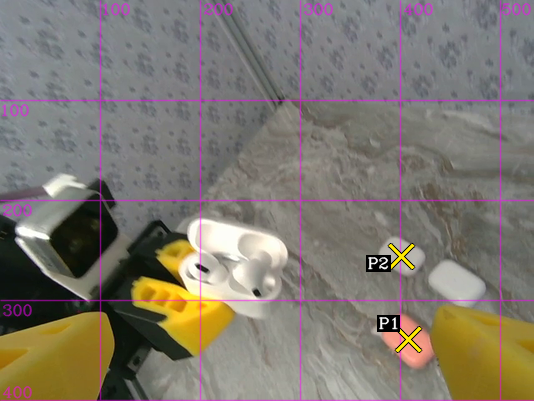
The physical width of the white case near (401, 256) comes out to 5.7 cm.
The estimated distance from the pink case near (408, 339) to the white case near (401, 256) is 11.2 cm.
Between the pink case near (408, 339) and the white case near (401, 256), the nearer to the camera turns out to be the pink case.
